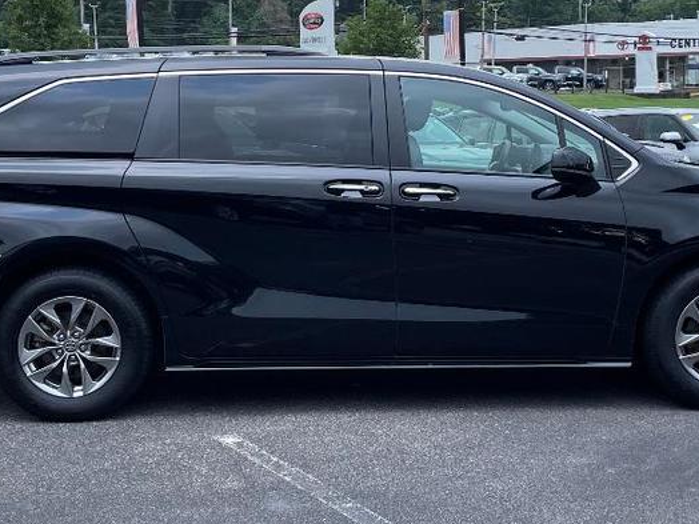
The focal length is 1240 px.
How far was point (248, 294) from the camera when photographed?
6.23 metres

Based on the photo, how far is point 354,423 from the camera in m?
6.27

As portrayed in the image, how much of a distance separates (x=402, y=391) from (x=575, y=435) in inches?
48.1

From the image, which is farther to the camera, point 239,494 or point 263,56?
point 263,56

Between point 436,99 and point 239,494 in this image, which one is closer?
point 239,494

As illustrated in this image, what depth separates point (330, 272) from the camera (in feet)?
20.4

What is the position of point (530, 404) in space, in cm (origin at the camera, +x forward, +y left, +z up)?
(663, -96, -75)

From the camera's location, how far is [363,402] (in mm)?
6696

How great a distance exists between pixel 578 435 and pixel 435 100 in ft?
6.03

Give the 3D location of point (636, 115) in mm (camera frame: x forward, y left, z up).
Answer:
(18320, -4269, 2176)

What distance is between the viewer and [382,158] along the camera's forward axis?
20.6 ft

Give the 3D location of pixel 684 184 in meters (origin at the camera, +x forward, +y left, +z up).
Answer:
(6.36, -1.73, 0.40)

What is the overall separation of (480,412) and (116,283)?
1.97m

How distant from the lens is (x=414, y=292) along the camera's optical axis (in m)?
6.24

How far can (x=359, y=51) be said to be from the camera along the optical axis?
178 ft

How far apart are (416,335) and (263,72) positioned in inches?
61.5

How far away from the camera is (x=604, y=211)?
6305 millimetres

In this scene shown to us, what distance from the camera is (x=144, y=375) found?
6.27m

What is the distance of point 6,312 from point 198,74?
5.04 feet

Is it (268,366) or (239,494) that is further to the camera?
(268,366)

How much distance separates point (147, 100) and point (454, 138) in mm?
1597
